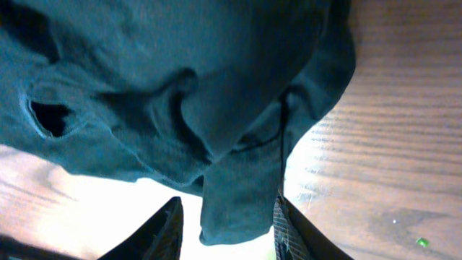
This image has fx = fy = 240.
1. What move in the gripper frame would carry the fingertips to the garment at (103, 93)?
0.069 m to the left, 0.035 m up and 0.052 m forward
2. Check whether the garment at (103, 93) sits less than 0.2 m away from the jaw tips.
Yes
